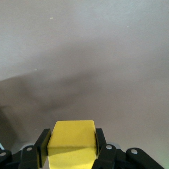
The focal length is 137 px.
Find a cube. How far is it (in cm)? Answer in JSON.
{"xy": [71, 140], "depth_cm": 13.1}
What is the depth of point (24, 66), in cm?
41.7
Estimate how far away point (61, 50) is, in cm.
38.7
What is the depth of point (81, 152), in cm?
12.5
